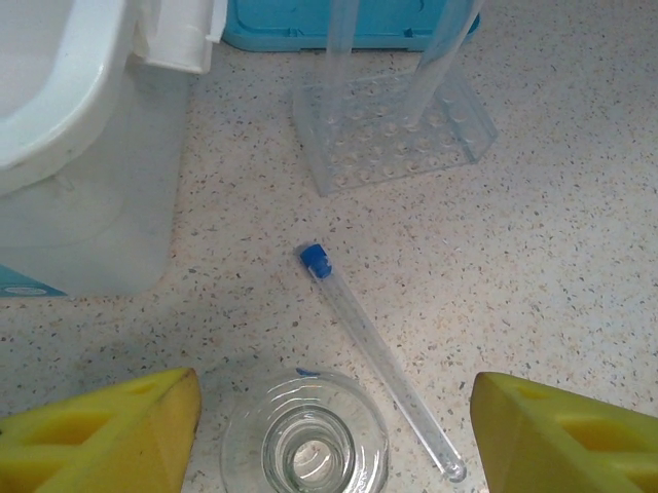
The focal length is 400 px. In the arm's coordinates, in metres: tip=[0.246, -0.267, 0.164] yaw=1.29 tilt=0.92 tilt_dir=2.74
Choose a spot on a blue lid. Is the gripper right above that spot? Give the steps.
Blue lid: at (259, 25)
Going straight down, the gripper lands at: (303, 411)
Error right in the picture ≈ -0.046 m
Error up in the picture ≈ 0.309 m
Picture right, in the arm's axes = (cos(yaw), sin(yaw)) = (cos(1.29), sin(1.29)) = (0.277, 0.961)
Picture up, in the arm's axes = (-sin(yaw), cos(yaw)) = (-0.961, 0.277)
Move = error right · picture right + error up · picture up = -0.046 · (0.277, 0.961) + 0.309 · (-0.961, 0.277) = (-0.310, 0.041) m
New position = tip + move = (0.246, -0.267) + (-0.310, 0.041) = (-0.064, -0.226) m
Length of the move = √((-0.310)² + 0.041²) = 0.313 m
Lined up (within 0.02 m)? 0.313 ≥ 0.02, so no
